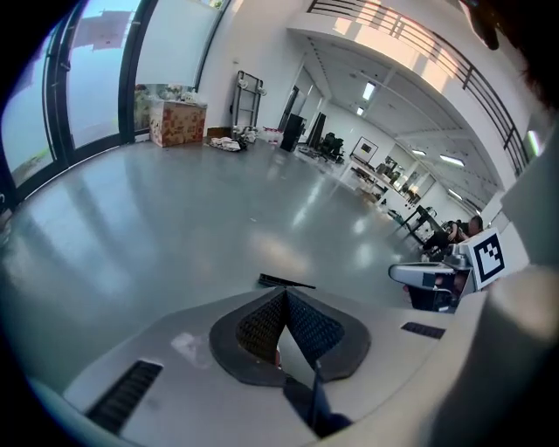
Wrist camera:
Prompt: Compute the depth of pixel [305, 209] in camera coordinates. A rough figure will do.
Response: 109 centimeters.

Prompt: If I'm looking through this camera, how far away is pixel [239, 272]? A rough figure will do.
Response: 54 centimeters.

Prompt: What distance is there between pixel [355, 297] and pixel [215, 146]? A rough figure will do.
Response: 204 centimeters.

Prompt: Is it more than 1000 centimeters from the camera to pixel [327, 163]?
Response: No.

